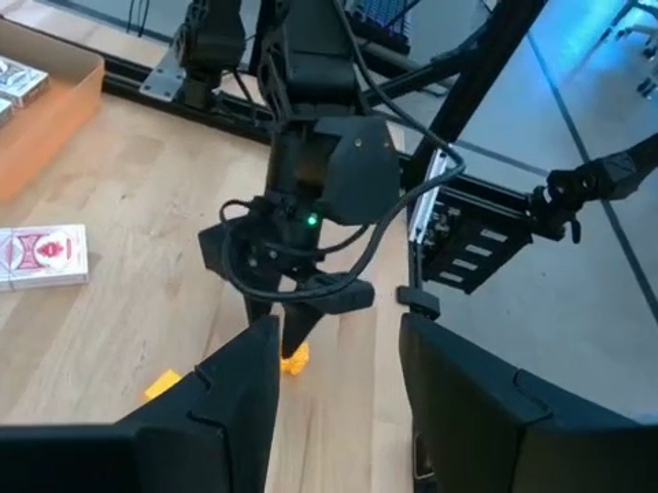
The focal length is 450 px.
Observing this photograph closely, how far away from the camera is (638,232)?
2.677m

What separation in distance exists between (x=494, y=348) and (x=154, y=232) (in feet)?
5.017

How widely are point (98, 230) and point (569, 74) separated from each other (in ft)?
14.708

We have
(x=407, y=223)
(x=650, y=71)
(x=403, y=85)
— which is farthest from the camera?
(x=650, y=71)

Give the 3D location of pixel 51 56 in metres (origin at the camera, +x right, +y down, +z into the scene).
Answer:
(-0.394, -0.270, 0.600)

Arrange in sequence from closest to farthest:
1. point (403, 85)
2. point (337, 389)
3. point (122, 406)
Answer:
1. point (122, 406)
2. point (337, 389)
3. point (403, 85)

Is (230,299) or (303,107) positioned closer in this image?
(303,107)

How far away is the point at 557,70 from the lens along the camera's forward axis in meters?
3.960

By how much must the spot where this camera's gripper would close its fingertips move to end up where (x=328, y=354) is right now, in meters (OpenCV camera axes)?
(-0.004, 0.100, 0.385)

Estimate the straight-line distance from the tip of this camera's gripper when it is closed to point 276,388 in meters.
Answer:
0.023

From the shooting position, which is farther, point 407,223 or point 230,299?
point 407,223

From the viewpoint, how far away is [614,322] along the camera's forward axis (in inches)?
81.61

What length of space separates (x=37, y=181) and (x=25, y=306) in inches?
6.81

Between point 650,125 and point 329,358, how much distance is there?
4373 millimetres

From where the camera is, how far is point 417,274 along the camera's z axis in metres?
0.623

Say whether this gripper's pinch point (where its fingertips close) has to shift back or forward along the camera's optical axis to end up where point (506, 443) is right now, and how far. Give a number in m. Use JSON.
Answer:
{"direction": "back", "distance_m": 0.048}

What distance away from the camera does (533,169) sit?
106.80 inches

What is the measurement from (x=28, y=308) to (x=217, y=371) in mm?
436

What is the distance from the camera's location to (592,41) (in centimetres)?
477.0

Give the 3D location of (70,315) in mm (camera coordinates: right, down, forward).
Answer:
(-257, 69, 420)

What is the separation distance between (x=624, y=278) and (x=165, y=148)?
243.7 cm

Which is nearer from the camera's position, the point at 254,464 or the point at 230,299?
the point at 254,464

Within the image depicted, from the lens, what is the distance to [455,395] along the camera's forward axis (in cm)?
7.6

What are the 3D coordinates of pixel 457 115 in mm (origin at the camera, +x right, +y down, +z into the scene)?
(176, -181, 628)

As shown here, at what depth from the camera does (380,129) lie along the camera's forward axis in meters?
0.313

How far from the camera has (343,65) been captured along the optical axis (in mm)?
363

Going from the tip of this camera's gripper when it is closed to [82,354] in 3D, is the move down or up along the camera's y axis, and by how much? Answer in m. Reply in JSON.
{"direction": "down", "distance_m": 0.082}
